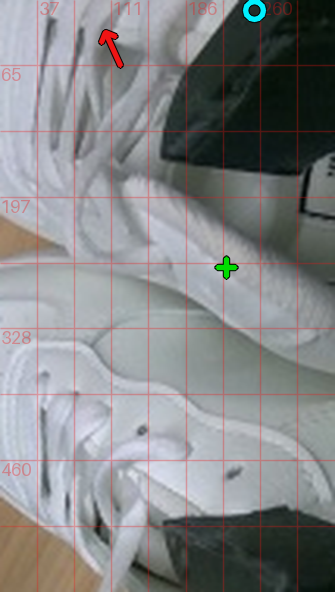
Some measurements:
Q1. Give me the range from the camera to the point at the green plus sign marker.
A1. Around 119 mm.

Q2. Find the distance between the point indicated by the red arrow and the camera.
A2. I'd estimate 137 mm.

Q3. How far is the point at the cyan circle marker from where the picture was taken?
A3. Looks like 79 mm.

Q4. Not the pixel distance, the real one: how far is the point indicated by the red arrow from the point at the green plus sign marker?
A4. Around 53 mm, point to point.

